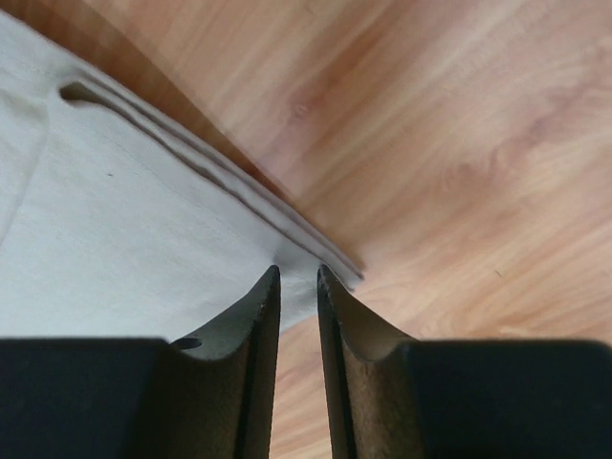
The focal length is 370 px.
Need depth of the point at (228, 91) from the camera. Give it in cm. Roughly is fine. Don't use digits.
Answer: Twelve centimetres.
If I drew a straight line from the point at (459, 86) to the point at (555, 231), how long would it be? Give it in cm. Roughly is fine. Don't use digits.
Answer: Six centimetres.
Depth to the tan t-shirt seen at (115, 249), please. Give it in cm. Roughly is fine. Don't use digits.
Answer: Seventeen centimetres.
